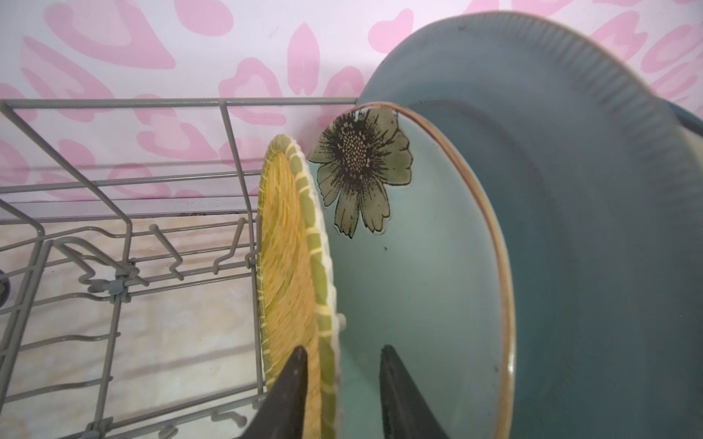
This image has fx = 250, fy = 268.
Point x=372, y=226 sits 6 in from the camera.
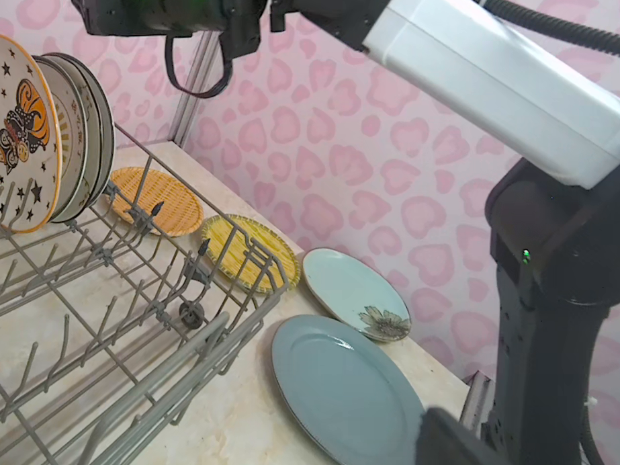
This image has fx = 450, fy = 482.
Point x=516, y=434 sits 18 in from the camera.
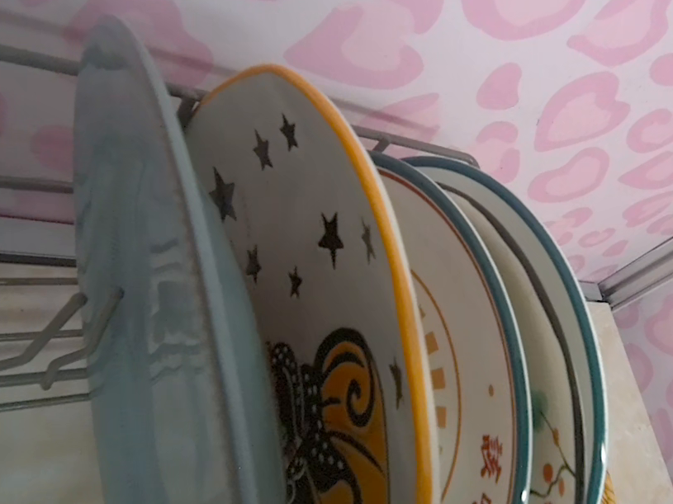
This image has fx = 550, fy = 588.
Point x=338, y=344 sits 7 in from the camera.
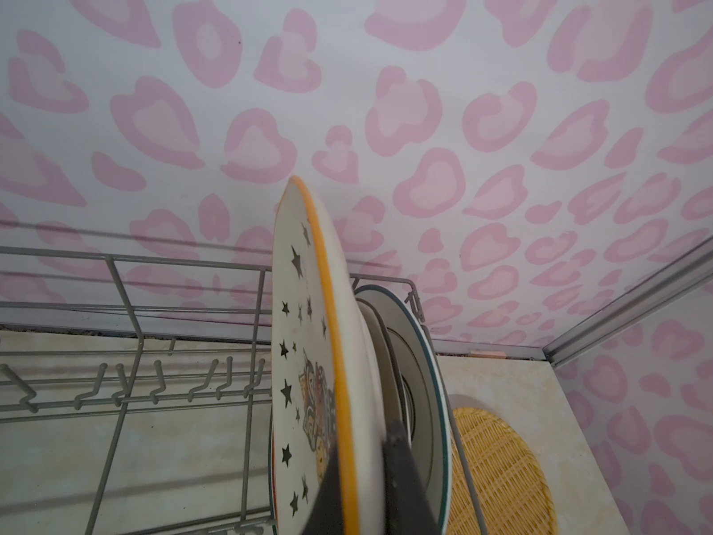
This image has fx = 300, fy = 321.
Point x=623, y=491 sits 18 in from the camera.
